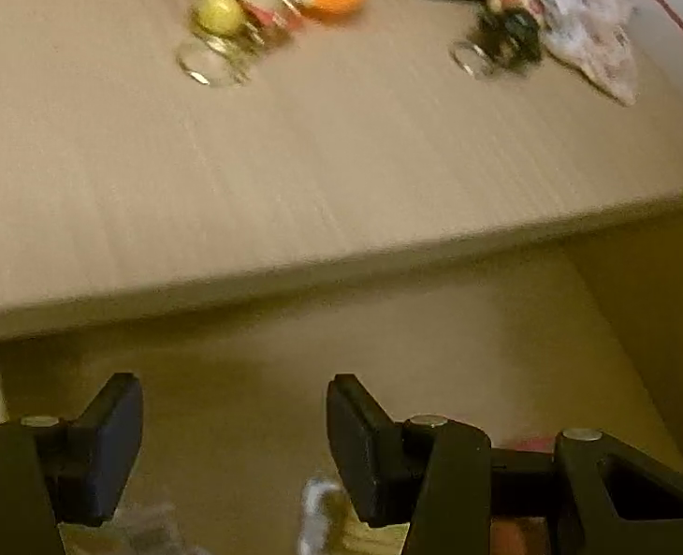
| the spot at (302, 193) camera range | 21.9 centimeters |
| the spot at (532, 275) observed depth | 44.3 centimeters |
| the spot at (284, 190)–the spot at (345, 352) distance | 14.2 centimeters |
